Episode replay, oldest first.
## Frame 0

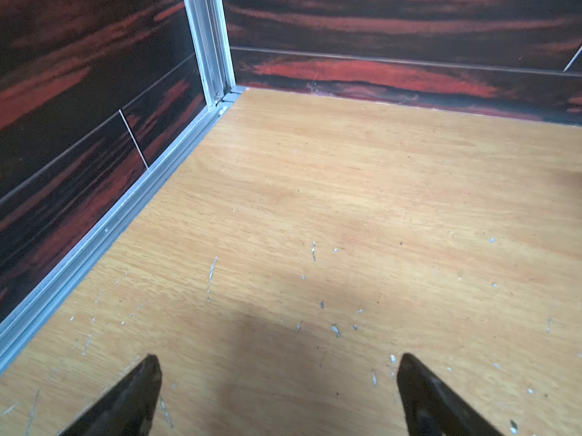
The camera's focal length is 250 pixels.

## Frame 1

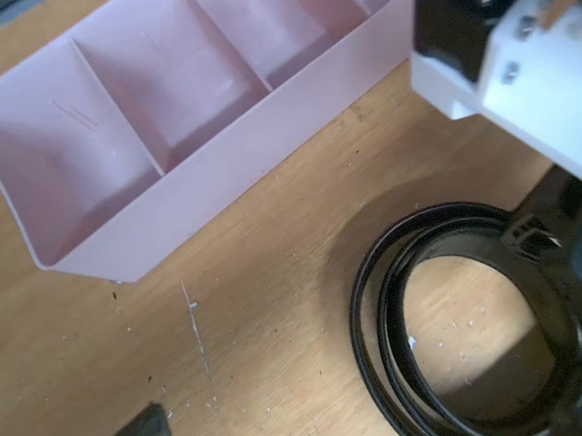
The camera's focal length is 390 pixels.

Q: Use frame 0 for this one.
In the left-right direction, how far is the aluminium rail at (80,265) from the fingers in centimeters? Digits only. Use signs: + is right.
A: -20.1
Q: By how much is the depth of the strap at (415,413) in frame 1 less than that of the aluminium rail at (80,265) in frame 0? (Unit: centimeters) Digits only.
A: 6.3
